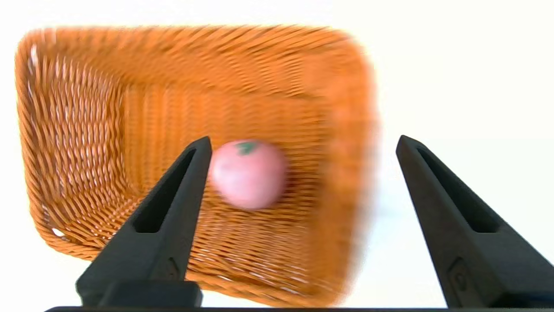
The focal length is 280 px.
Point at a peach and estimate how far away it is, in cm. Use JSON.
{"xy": [248, 174], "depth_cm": 23.3}
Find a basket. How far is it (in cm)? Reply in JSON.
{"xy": [87, 143], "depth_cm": 28.8}
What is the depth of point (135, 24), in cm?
31.9
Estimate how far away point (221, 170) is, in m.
0.234
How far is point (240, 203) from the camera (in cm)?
24.2
